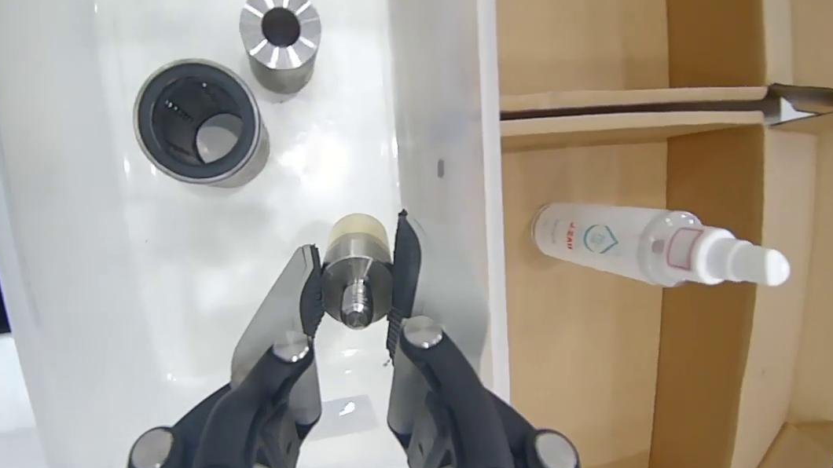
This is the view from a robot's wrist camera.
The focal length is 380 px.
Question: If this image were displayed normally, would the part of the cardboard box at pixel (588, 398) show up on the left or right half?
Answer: right

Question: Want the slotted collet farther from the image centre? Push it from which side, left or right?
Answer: right

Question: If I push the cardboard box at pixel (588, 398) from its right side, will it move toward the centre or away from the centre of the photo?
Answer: toward the centre

